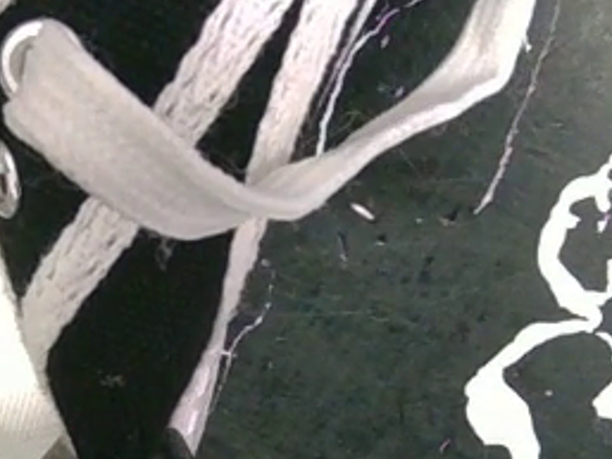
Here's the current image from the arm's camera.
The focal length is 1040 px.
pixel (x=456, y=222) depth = 18.1 centimetres
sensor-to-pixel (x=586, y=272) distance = 18.3 centimetres
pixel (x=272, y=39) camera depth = 10.7 centimetres
